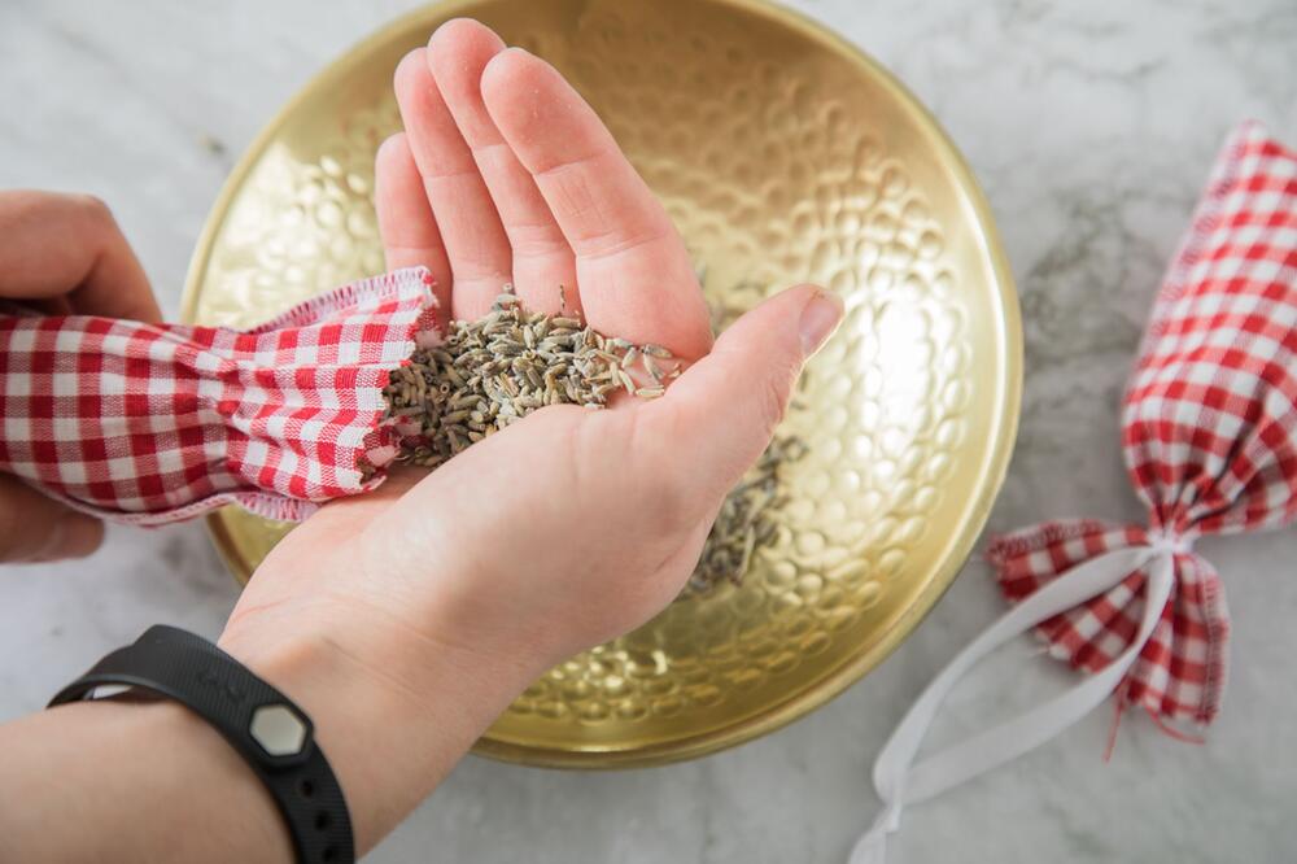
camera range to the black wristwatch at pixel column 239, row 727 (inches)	10.7
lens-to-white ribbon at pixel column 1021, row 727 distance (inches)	15.5
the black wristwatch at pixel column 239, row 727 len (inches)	2.2
